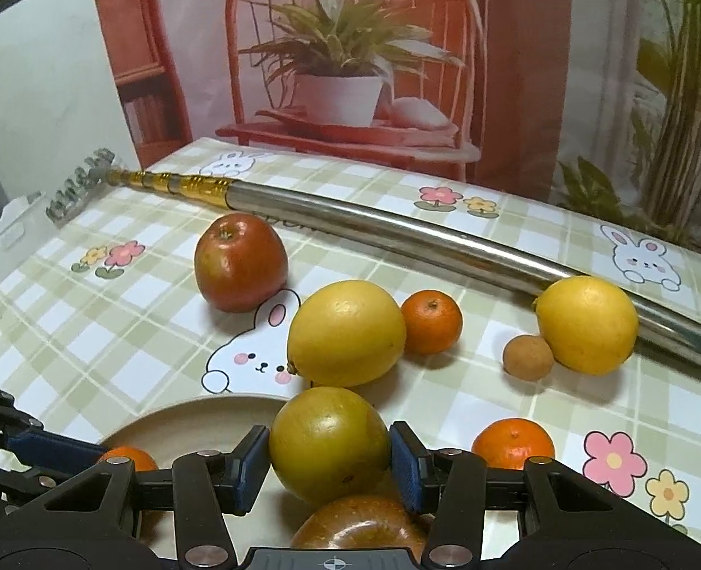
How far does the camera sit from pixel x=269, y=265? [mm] 258 millimetres.
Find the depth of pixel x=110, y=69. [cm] 69.1 centimetres.
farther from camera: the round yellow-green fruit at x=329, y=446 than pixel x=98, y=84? No.
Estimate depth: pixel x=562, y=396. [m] 0.205 metres.
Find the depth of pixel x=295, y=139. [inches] 26.5 inches.
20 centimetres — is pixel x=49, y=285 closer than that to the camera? No.
